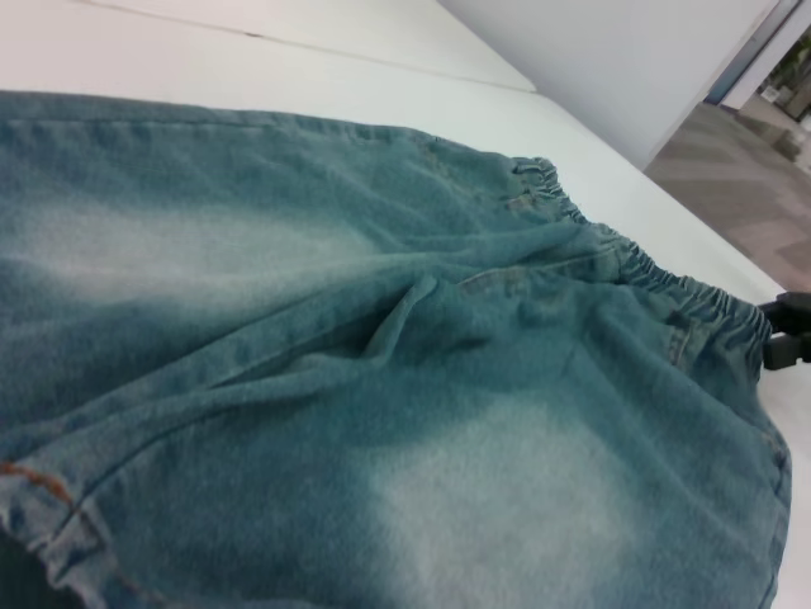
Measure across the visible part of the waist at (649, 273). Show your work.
Actual span ≈ 19.9 cm
Edge pixels: (528, 189), (762, 352)
Span in the image = √((762 - 528)² + (352 - 189)²) = 285 px
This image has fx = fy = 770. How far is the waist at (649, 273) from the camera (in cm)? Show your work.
Depth = focal length × actual span / span in the image = 770 × 19.9 / 285 = 53.8 cm
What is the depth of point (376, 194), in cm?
45.0
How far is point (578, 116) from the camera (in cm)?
98.4
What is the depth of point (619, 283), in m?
0.523
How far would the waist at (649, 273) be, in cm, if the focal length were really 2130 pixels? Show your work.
Depth = focal length × actual span / span in the image = 2130 × 19.9 / 285 = 148.7 cm
